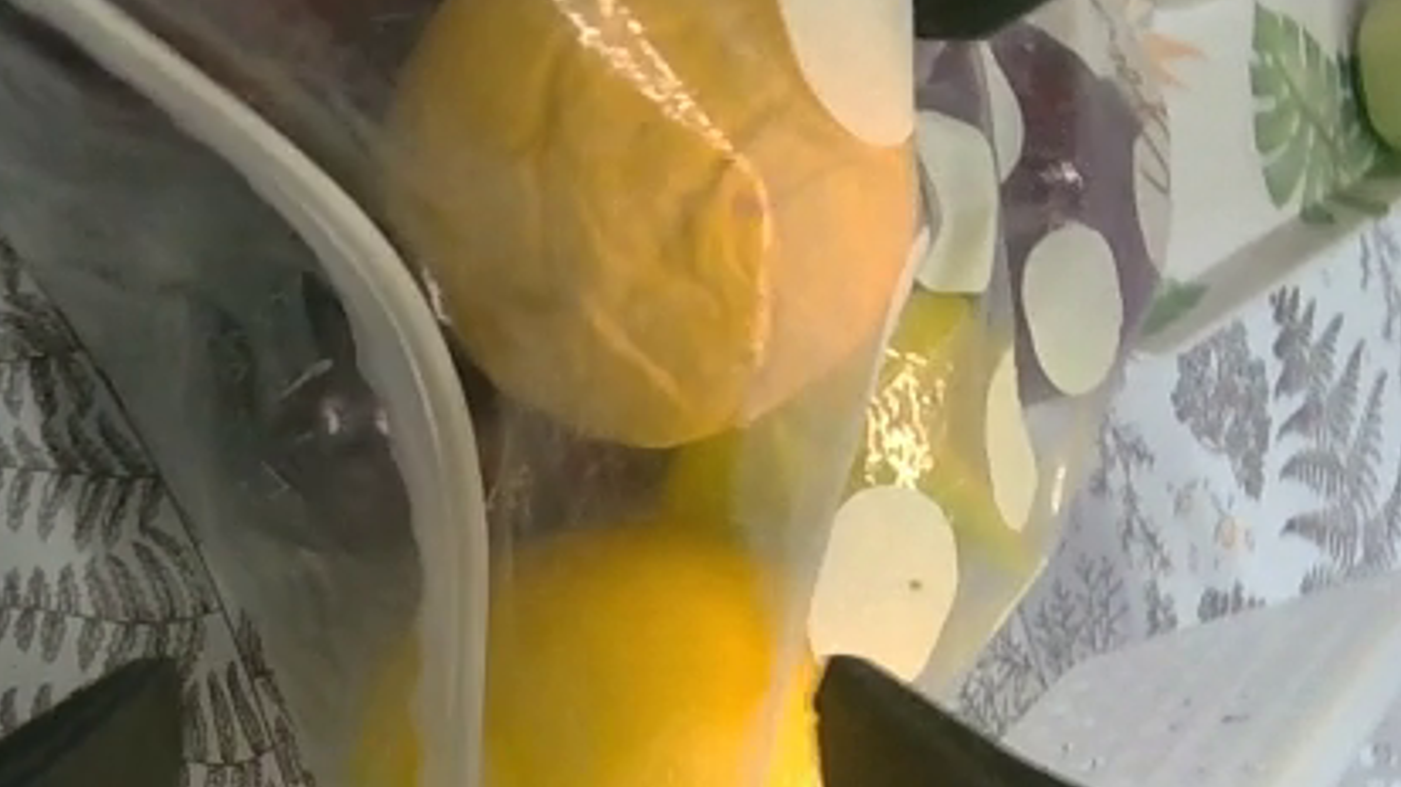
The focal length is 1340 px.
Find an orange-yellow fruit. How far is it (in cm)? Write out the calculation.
Location: (636, 212)
Edge pixels: (446, 297), (800, 75)
Apparent size = √((800 - 446)² + (297 - 75)²) = 418 px
Actual size ≈ 4.6 cm
Distance = focal length × actual size / apparent size = 1340 × 4.6 / 418 = 14.7 cm
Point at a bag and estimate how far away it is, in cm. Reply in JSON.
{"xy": [615, 442], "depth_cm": 15.1}
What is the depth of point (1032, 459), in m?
0.208
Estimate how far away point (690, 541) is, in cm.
16.0
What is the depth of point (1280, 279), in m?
0.400
